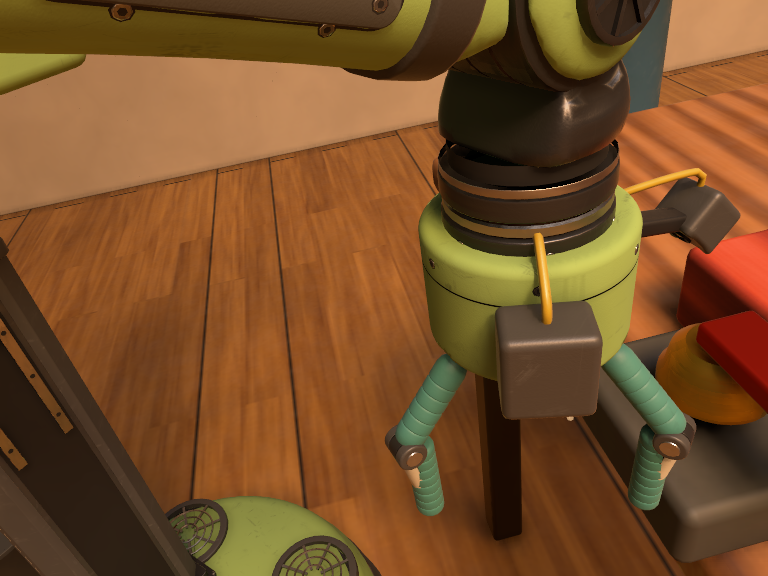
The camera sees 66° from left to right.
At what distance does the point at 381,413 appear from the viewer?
59.13 inches

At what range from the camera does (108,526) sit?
766mm

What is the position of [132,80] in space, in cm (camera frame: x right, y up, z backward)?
(-111.8, 92.2, -265.1)

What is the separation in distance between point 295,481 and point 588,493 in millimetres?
643

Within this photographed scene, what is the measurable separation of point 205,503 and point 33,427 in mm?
475

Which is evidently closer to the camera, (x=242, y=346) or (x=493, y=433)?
(x=493, y=433)

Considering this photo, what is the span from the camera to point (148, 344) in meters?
1.88

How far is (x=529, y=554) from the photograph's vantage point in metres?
1.16

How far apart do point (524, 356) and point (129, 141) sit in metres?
2.97

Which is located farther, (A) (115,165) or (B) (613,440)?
(A) (115,165)

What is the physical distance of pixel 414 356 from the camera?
1.65m

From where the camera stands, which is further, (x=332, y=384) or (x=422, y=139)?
(x=422, y=139)

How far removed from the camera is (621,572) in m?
1.10

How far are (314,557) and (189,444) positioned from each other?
0.68 meters

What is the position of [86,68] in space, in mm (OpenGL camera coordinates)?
(-1291, 953, -2588)

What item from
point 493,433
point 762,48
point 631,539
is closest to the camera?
point 493,433

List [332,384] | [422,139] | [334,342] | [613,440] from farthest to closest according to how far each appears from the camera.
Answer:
[422,139] → [334,342] → [332,384] → [613,440]

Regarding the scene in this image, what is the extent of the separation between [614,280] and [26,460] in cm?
67.9

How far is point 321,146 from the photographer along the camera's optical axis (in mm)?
2994

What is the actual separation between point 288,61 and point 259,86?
2837mm

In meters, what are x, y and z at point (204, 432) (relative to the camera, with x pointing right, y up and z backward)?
(-0.463, -0.372, -1.537)

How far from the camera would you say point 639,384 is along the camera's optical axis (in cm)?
23.7

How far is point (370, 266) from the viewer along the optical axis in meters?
2.05
